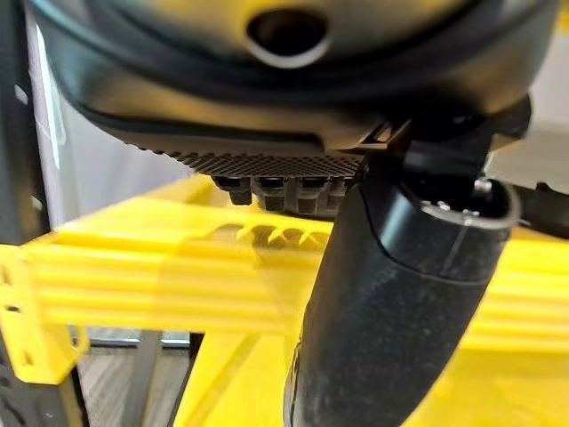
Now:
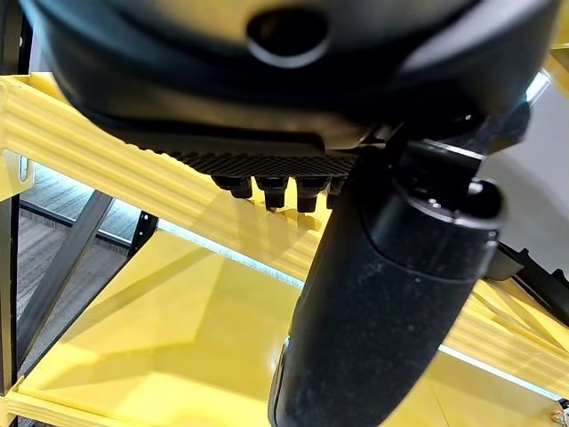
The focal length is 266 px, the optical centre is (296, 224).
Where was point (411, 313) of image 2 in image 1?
on the gripper
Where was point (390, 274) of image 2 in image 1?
on the gripper
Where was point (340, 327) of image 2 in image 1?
on the gripper
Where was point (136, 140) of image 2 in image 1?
on the gripper
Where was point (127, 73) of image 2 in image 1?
on the gripper
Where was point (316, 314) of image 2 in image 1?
on the gripper
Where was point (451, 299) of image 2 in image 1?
on the gripper
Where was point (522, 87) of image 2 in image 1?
on the gripper
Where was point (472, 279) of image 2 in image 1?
on the gripper
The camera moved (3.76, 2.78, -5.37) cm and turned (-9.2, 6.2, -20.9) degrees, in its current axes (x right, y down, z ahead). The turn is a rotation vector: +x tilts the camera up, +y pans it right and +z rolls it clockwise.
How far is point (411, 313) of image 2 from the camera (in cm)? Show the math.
Match in image 1: it moves with the camera, so can't triangulate
Depth by eye ≈ 6.8 cm
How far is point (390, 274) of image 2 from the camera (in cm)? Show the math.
Match in image 1: it moves with the camera, so can't triangulate
Depth by eye ≈ 6.6 cm
